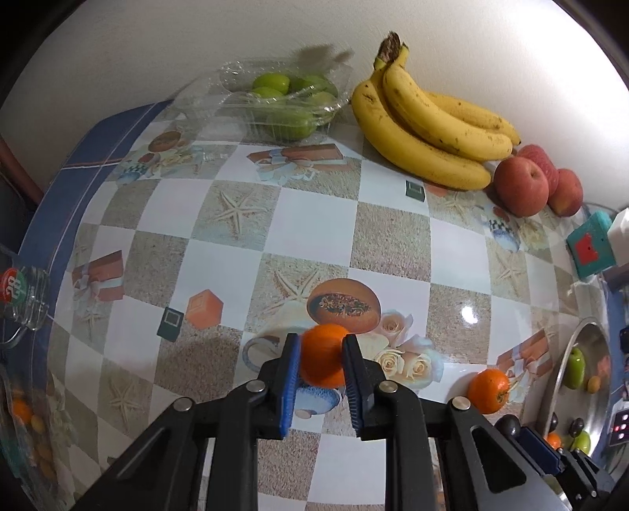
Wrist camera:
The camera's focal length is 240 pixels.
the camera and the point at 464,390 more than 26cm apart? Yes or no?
no
